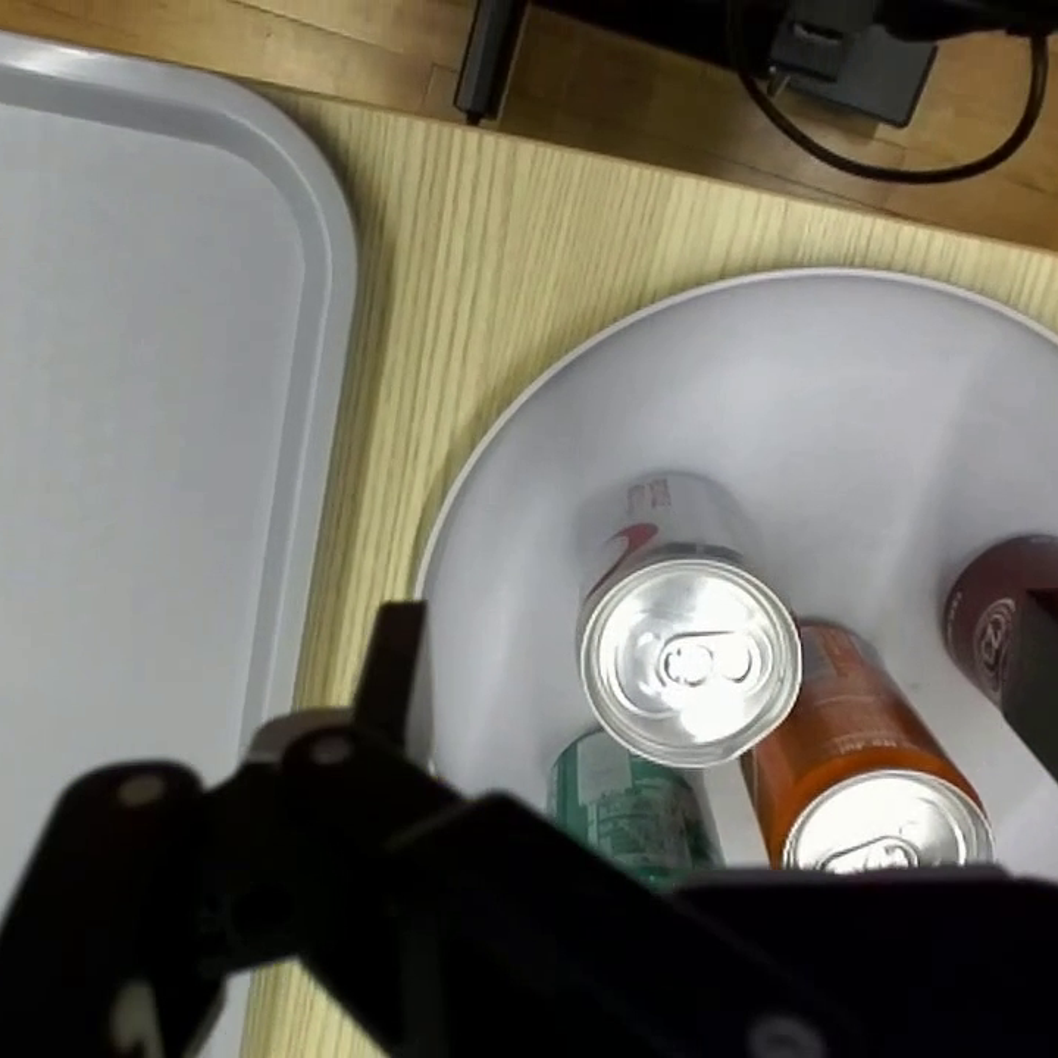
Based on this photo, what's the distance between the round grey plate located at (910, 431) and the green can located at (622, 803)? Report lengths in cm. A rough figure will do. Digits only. 15
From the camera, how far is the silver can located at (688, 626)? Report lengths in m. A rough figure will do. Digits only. 0.27
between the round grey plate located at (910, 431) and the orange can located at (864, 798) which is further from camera round grey plate
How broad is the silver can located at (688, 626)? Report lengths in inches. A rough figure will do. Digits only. 2
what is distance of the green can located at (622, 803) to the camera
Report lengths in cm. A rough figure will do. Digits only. 33
